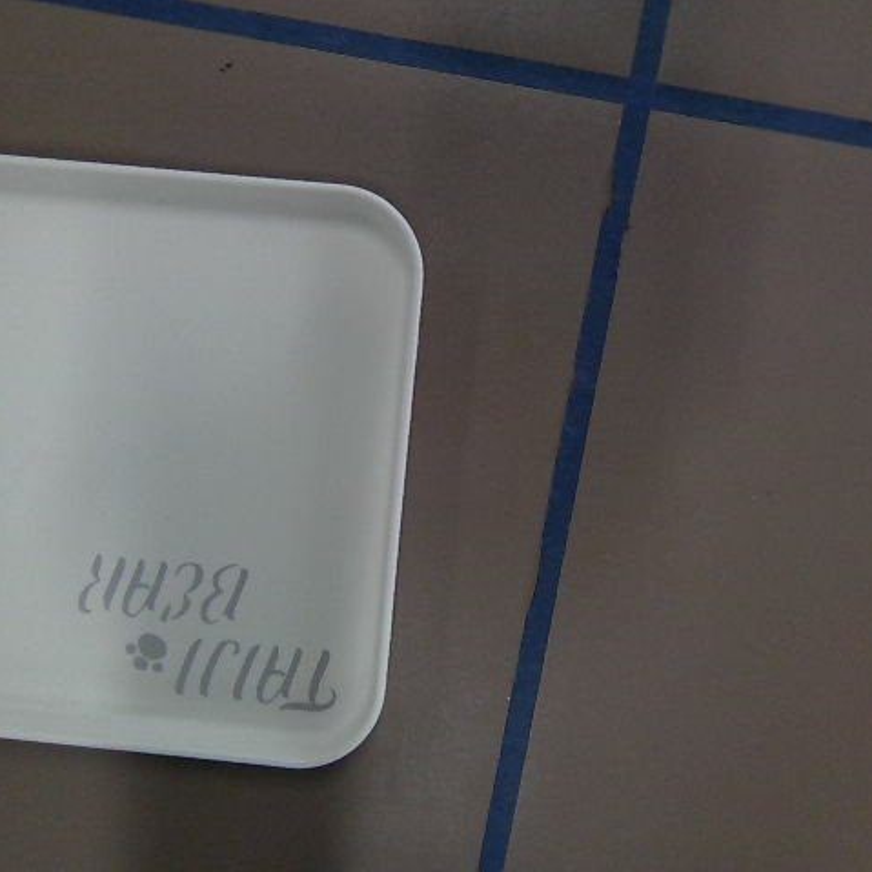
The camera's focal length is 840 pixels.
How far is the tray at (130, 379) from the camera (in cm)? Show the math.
Physical size ≈ 22.7 cm
Edges: (89, 745), (139, 168)
Size in pixels = √((139 − 89)² + (745 − 168)²) = 579 px
Distance from the camera = focal length × physical size ÷ size in pixels = 840 × 22.7 ÷ 579 = 32.9 cm
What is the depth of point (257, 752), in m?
0.33
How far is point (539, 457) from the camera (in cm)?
33.1
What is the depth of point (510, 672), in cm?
33.5
